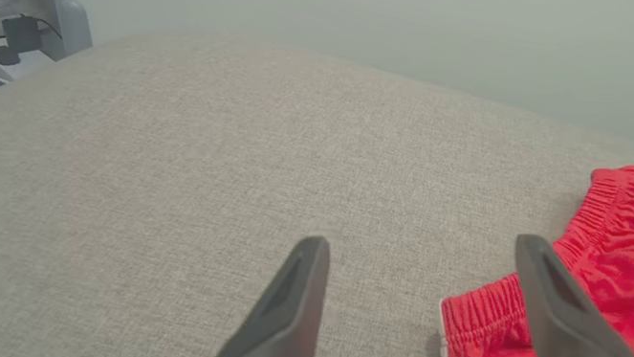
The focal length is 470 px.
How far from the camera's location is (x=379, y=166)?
285 mm

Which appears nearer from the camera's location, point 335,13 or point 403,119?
point 403,119

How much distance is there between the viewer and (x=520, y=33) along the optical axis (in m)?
0.607

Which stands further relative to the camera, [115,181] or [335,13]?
[335,13]

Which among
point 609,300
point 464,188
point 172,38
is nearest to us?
point 609,300

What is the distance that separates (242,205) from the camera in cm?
24.9

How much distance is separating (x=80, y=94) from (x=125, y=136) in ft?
0.212

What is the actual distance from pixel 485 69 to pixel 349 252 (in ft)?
1.685

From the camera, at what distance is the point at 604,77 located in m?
0.594

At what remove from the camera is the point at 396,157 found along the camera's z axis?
29.5 centimetres

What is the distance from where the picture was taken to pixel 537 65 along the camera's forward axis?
2.032ft

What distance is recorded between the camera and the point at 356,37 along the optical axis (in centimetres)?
68.5

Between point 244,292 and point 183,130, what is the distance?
5.30 inches

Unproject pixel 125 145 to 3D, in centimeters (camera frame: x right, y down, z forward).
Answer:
(-10.2, -1.8, 29.1)

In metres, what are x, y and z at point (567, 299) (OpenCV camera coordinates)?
(0.044, 0.021, 0.075)

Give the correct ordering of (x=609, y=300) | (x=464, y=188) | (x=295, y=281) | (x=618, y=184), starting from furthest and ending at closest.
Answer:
(x=464, y=188) → (x=618, y=184) → (x=609, y=300) → (x=295, y=281)

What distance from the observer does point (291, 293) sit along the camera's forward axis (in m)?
0.086

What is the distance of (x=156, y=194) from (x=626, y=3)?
597 mm

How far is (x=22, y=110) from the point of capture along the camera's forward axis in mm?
320

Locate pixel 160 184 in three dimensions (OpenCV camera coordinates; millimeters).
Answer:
(-77, 4, 262)

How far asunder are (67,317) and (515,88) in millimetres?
612

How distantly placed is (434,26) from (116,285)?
1.817 ft

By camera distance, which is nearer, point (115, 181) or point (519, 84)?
point (115, 181)
